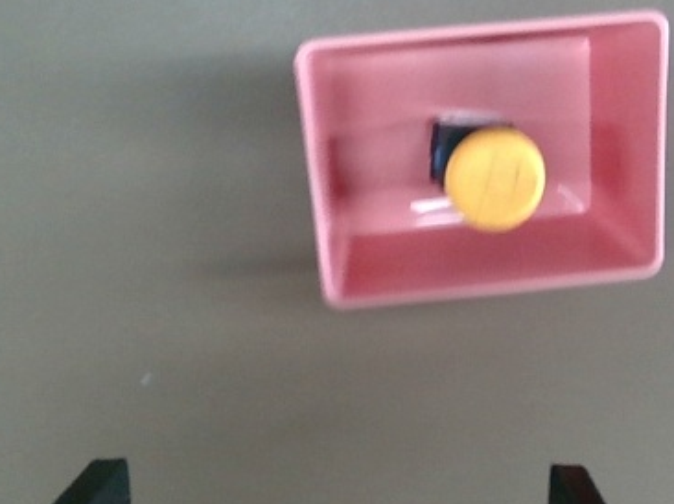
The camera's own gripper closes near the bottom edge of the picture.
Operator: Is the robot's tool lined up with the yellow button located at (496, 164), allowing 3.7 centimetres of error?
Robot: no
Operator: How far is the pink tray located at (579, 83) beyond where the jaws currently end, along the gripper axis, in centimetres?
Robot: The forward distance from the fingertips along the approach axis to the pink tray located at (579, 83) is 19.6 centimetres.
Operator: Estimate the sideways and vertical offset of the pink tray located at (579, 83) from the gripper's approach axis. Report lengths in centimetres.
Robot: Aligning the claw with the pink tray located at (579, 83) in gripper coordinates takes 10.3 centimetres to the right and 10.6 centimetres up.
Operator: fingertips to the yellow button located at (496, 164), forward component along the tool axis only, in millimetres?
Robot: Counting only the direction the gripper points, the yellow button located at (496, 164) is ahead of the jaw tips by 118 millimetres.
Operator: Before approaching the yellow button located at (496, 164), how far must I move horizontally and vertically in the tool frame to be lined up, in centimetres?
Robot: The in-plane displacement from the gripper axis to the yellow button located at (496, 164) amounts to 5.1 centimetres to the right and 6.9 centimetres up.
